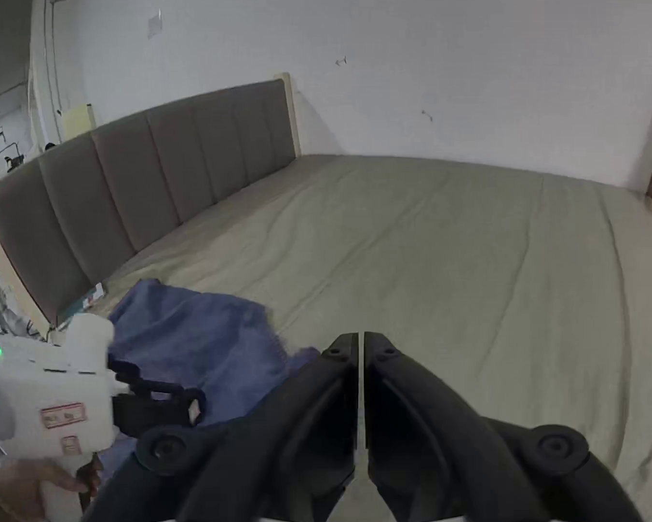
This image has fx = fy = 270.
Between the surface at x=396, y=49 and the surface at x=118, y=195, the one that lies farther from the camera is the surface at x=396, y=49.
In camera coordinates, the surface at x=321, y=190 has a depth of 78.7 centimetres.
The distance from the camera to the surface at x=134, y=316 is 42.7 centimetres.
